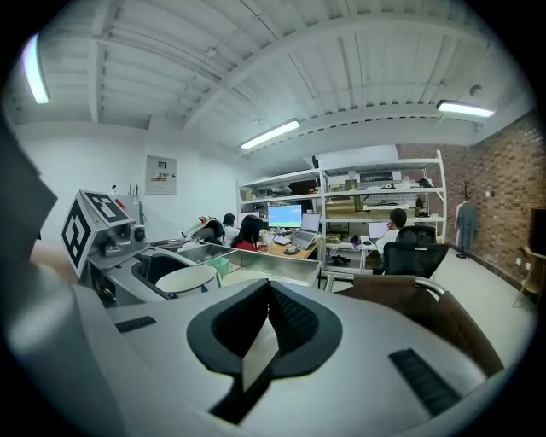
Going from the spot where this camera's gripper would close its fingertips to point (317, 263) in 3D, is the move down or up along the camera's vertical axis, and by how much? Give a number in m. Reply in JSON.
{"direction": "down", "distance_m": 0.079}

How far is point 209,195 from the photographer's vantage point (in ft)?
7.883

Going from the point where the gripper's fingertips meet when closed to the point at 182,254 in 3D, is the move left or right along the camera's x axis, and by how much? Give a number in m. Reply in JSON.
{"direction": "left", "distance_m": 0.375}

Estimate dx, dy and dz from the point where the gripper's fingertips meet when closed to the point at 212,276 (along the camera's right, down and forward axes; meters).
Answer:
(-0.059, 0.015, 0.028)

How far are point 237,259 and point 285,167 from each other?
11.708 feet

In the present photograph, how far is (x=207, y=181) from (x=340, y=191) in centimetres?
243.0

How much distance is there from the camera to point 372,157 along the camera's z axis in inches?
129.55

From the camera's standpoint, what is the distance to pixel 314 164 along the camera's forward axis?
164.31 inches

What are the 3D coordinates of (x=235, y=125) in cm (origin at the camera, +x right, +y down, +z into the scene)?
(-66.5, -174.4, 211.9)

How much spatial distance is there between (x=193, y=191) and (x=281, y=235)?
1644 mm

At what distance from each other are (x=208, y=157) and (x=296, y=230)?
7.312 ft

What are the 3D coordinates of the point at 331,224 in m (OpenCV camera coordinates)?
(1.235, 0.141, 2.436)

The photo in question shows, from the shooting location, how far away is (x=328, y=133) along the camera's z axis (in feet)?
7.466

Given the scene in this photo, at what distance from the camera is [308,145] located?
2.579 meters

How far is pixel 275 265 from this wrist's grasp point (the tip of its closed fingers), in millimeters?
331

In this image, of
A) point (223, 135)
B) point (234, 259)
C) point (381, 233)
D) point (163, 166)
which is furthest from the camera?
point (223, 135)

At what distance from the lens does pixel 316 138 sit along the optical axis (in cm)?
244.3

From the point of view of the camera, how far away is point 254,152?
3.345m

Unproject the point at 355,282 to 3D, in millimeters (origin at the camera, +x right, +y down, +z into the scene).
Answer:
(220, 170, 275)

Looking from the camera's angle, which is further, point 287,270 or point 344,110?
point 344,110

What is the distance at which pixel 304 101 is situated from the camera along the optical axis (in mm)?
1558

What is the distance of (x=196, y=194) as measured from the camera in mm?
2048

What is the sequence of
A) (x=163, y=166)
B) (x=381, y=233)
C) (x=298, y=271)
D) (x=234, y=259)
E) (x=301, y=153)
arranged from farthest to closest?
(x=301, y=153)
(x=163, y=166)
(x=381, y=233)
(x=234, y=259)
(x=298, y=271)

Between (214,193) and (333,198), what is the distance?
2285 millimetres

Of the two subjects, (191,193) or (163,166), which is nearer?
(163,166)

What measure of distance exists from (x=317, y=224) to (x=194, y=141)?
2.437 m
